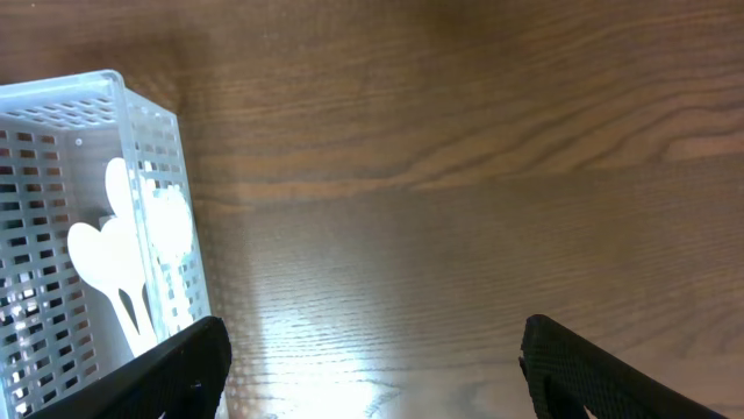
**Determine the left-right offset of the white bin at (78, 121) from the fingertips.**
24.0 cm to the left

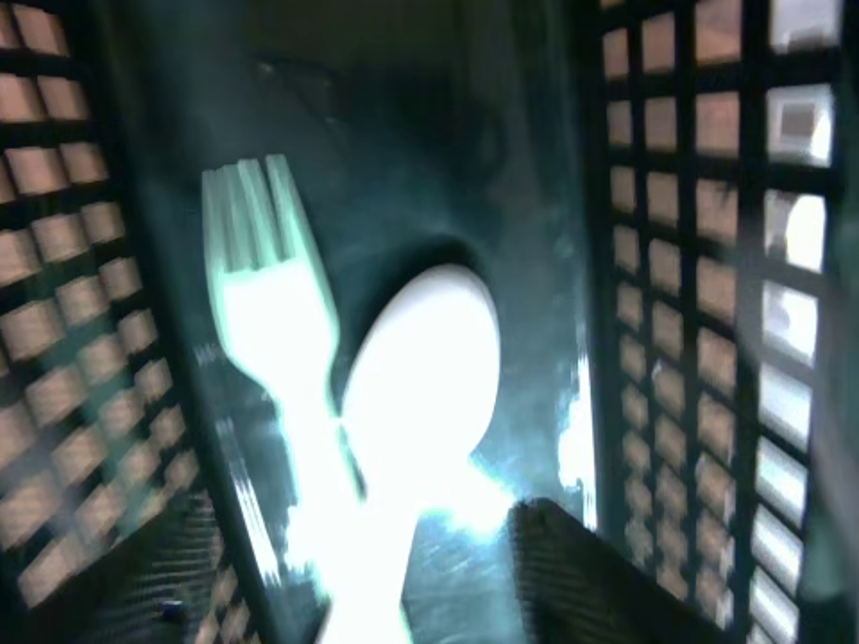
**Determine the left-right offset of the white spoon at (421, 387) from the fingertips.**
1.7 cm to the right

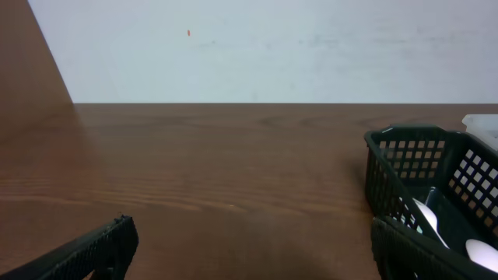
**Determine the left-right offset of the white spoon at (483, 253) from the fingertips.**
22.9 cm to the right

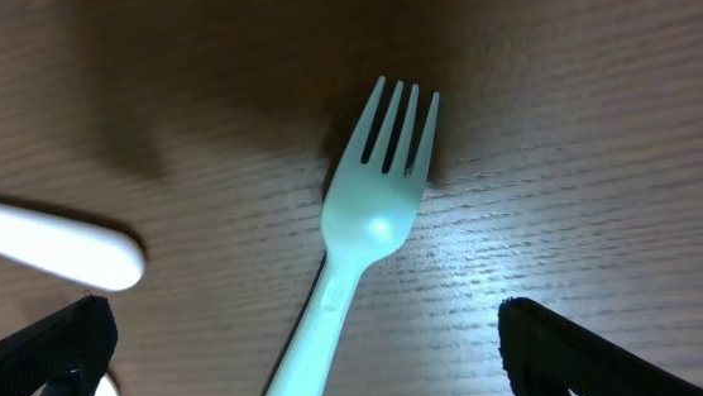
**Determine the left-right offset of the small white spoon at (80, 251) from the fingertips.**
7.5 cm to the left

